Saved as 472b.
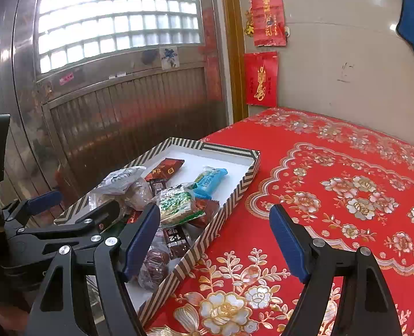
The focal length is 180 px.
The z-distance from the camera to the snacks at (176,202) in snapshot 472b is 19.9 cm.
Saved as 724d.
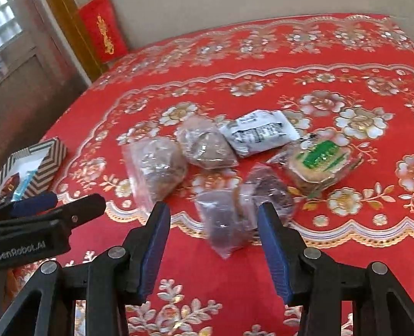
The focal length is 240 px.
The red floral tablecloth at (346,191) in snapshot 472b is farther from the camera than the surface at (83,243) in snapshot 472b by 16.3 cm.
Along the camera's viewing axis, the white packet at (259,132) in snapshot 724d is 22.6 cm out.
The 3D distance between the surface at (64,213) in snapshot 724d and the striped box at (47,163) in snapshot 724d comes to 26.6 cm.
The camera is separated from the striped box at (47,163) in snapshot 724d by 33.6 cm.
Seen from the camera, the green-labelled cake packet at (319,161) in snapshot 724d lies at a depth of 18.2 cm.
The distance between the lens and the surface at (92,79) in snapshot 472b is 39.1 cm.
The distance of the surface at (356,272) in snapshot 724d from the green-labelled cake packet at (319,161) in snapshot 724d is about 12.8 cm.
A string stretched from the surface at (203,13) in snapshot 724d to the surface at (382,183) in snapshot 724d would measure 64.3 cm.
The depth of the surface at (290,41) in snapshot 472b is 53.6 cm.
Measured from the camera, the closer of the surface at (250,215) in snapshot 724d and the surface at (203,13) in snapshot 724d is the surface at (250,215) in snapshot 724d.
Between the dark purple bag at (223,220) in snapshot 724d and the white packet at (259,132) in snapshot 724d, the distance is 10.2 cm.
